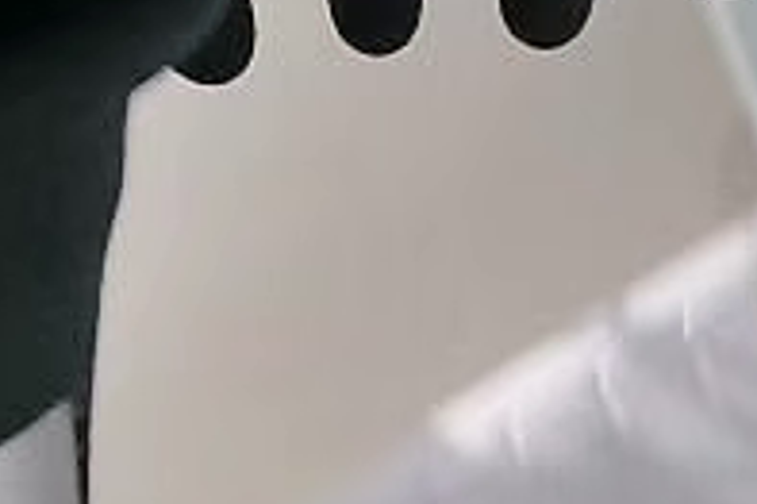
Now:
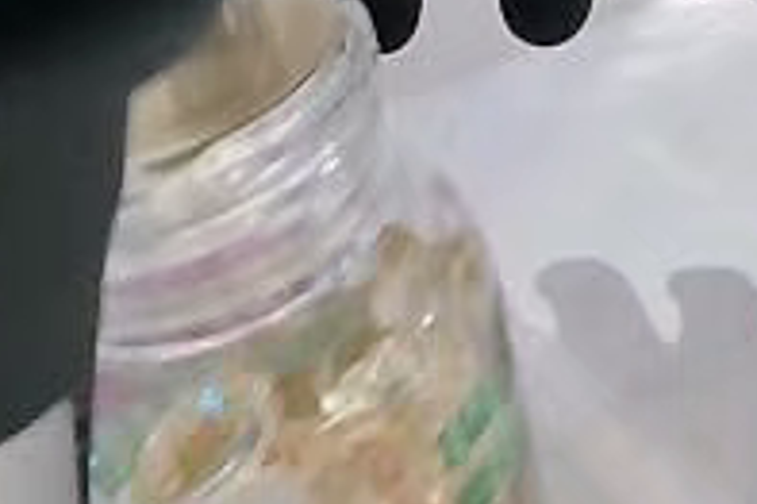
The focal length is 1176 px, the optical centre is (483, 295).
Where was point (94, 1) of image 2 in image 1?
on the gripper
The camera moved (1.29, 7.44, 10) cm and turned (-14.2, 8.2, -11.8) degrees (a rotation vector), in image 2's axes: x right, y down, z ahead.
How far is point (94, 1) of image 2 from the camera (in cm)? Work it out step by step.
Match in image 1: it moves with the camera, so can't triangulate
Estimated depth ≈ 5.3 cm
